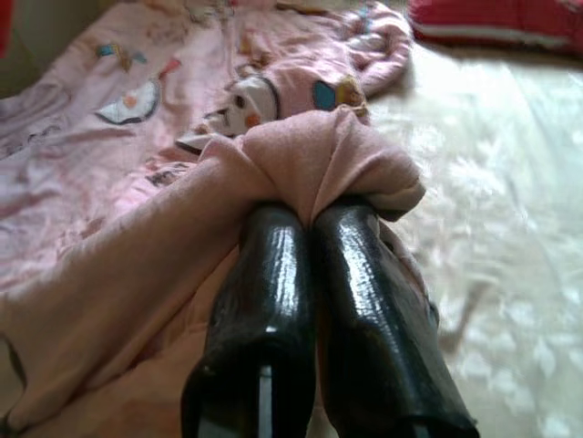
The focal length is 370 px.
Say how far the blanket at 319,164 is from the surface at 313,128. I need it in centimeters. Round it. Approx. 1 cm.
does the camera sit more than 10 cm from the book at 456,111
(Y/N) I can't answer that: there isn't a book in the photo.
